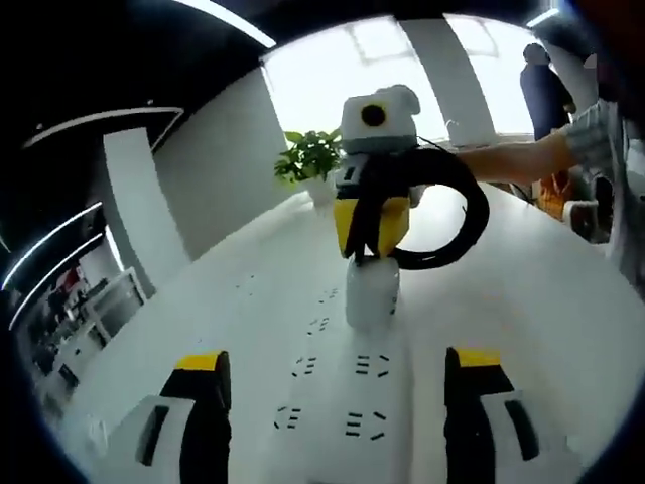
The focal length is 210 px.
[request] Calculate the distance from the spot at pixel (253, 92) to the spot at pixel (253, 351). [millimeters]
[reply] Estimated: 2788 millimeters.
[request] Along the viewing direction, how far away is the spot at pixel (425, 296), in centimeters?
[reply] It's roughly 20.3 centimeters from the lens.
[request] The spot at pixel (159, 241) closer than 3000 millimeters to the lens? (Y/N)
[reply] Y
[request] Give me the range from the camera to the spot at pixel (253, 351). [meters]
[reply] Somewhere near 0.209 meters.
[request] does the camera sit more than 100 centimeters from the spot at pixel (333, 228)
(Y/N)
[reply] N
